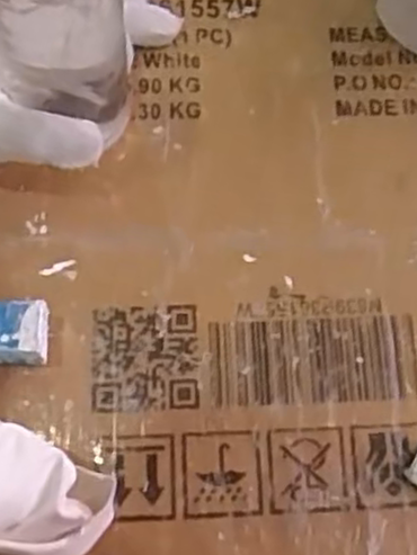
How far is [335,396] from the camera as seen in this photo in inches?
14.84

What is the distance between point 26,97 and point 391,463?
0.787ft

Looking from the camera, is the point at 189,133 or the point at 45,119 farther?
the point at 189,133

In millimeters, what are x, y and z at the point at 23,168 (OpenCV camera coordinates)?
(-94, -56, 409)

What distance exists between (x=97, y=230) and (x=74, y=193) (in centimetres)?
2.4

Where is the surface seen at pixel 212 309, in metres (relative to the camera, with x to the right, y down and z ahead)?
(0.002, 0.015, 0.389)

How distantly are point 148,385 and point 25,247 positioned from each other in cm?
9.3

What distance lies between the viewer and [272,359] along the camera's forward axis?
38.2cm

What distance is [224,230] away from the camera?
0.399 meters

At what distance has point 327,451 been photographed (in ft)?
1.211

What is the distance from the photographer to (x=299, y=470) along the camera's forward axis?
36.6 cm

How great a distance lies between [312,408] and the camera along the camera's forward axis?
0.375 metres

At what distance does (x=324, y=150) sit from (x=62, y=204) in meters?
0.137

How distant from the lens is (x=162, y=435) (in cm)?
37.1

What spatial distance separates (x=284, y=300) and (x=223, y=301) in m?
0.030

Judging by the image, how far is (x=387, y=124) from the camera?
421mm

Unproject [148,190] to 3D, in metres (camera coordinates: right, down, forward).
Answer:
(-0.031, -0.044, 0.407)

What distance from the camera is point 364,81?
0.423 meters

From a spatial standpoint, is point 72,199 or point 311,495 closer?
point 311,495

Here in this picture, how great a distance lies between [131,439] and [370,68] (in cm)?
23.1
